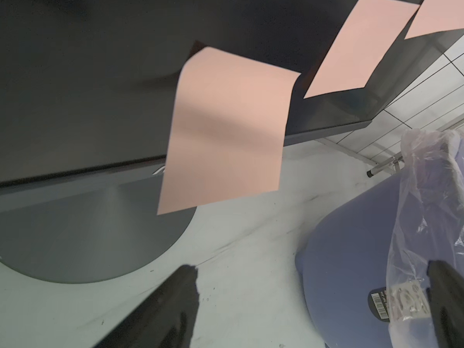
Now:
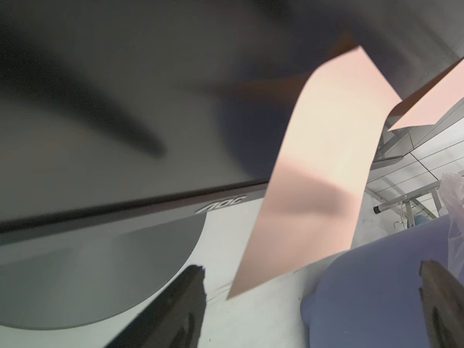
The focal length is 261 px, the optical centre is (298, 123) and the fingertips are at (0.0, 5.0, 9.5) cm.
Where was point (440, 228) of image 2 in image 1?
[398, 176]
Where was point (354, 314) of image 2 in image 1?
[333, 258]
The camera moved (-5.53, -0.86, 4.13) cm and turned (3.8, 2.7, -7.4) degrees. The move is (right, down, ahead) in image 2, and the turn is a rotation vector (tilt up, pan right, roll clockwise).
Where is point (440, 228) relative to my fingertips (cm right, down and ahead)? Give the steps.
Match in image 1: (398, 176)
Lens distortion: small
Corrected for the turn = (398, 176) rotated by (-3.8, -2.7, 7.4) degrees = (377, 205)
Disparity in x = 377 - 440 = -63 px
Pixels from centre = 377 - 298 = 79 px
Depth = (focal length · move right - pixels from centre · move ahead) / disparity = (261 · (-5.53) - 79 · 4.13) / (-63) = (-1443.33 - 326.27) / (-63) = -1769.6 / (-63) = 28.1 cm
Right of the camera ≈ 15.3 cm
Down from the camera ≈ 10.6 cm
From the fingertips = (right, down, depth) - fingertips = (15.3, 10.6, 28.1) - (0.0, 5.0, 9.5) = (15.3, 5.6, 18.6) cm
Is that point where the fingertips would close? no
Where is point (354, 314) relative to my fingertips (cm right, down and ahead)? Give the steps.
Match in image 1: (333, 258)
Lens distortion: small
Corrected for the turn = (333, 258) rotated by (-3.8, -2.7, 7.4) degrees = (302, 283)
Disparity in x = 302 - 354 = -52 px
Pixels from centre = 302 - 298 = 4 px
Depth = (focal length · move right - pixels from centre · move ahead) / disparity = (261 · (-5.53) - 4 · 4.13) / (-52) = (-1443.33 - 16.52) / (-52) = -1459.85 / (-52) = 28.1 cm
Right of the camera ≈ 6.0 cm
Down from the camera ≈ 19.3 cm
From the fingertips = (right, down, depth) - fingertips = (6.0, 19.3, 28.1) - (0.0, 5.0, 9.5) = (6.0, 14.3, 18.6) cm
Is that point where the fingertips would close? no
